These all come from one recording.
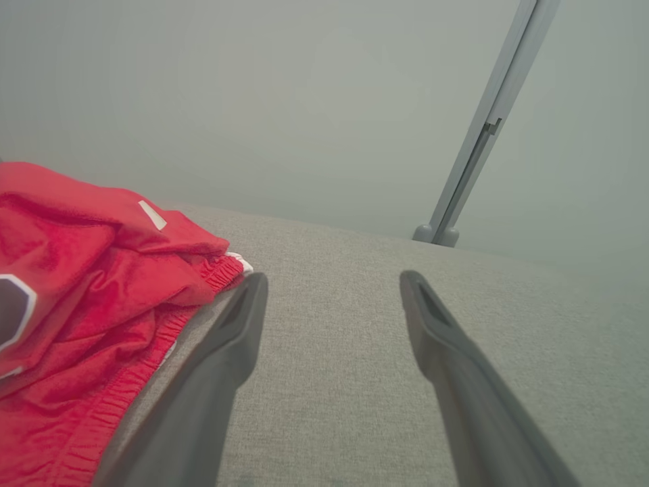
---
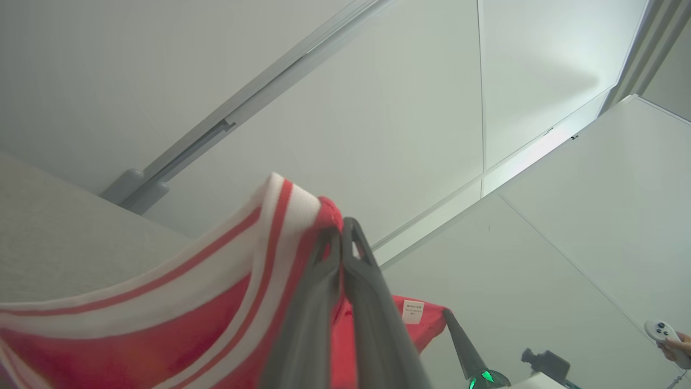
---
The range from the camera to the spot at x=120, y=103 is 550 mm.
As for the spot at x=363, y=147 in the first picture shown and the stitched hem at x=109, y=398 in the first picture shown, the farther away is the spot at x=363, y=147 in the first picture shown.
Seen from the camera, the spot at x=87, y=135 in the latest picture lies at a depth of 565 mm.
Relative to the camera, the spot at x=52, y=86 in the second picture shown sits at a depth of 477 mm.
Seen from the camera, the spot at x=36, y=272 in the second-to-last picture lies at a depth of 159 mm.
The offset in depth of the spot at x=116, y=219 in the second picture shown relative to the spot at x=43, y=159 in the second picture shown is -223 mm.
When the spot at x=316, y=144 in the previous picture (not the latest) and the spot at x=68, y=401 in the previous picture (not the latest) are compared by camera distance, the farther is the spot at x=316, y=144 in the previous picture (not the latest).
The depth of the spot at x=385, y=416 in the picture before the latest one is 207 mm.
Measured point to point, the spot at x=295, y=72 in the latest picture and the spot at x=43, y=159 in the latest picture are 593 mm apart.
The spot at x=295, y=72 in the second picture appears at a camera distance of 655 mm.
